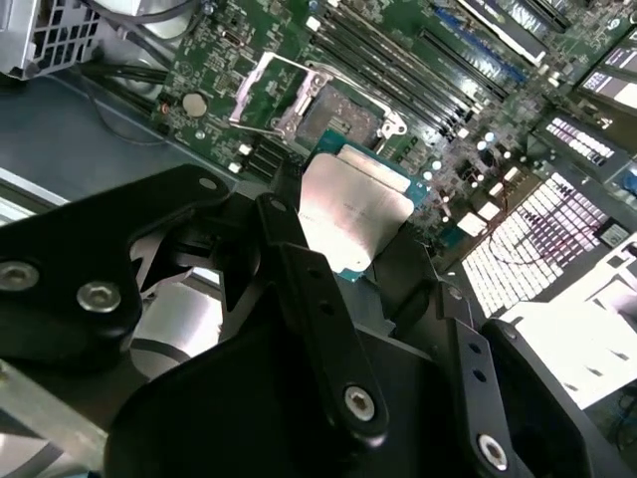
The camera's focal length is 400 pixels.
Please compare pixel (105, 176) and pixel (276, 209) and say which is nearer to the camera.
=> pixel (276, 209)
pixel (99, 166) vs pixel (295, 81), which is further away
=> pixel (295, 81)
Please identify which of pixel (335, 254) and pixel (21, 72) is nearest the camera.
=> pixel (335, 254)
